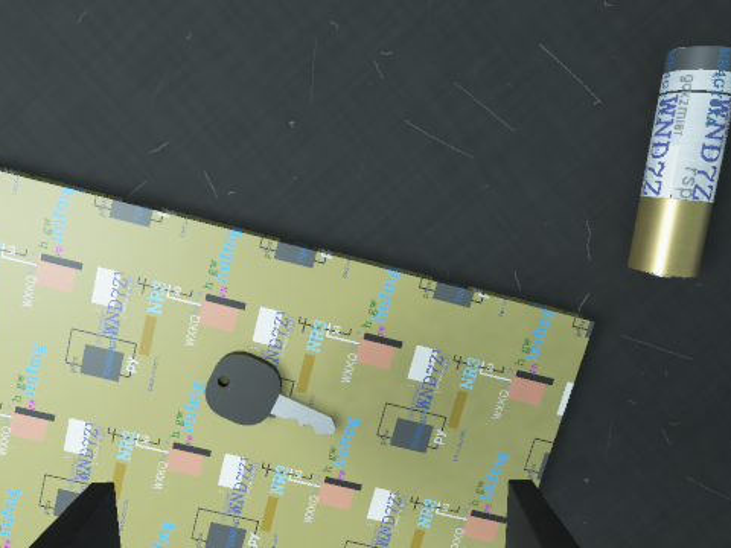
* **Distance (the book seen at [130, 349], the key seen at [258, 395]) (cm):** 5
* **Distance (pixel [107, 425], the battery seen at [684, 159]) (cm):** 21
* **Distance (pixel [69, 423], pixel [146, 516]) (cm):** 4
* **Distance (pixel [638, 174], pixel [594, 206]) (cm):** 2
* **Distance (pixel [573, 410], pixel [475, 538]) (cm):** 6
